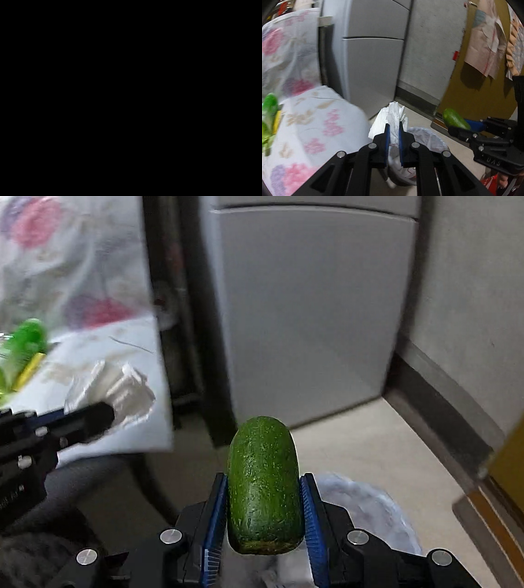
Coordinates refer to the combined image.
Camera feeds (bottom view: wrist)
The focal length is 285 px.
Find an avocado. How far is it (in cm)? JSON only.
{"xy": [263, 494], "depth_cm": 9.8}
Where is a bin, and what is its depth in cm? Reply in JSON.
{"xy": [393, 522], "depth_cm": 36.1}
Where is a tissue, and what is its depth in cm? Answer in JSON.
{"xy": [126, 393], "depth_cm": 17.5}
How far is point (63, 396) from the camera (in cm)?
26.6
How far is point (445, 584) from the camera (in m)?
0.051
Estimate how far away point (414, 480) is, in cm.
69.4
